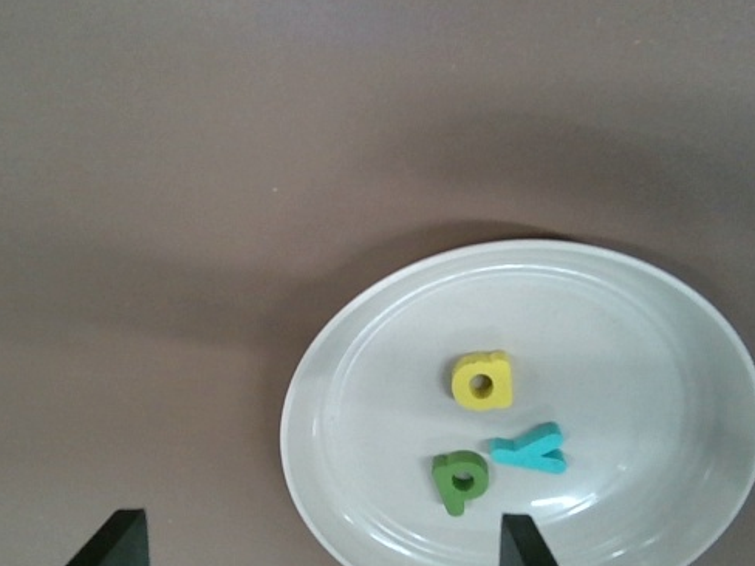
Point to the beige plate, then give the depth in millimetres. (Use absent if it's out of view.)
Answer: column 642, row 337, 241 millimeters
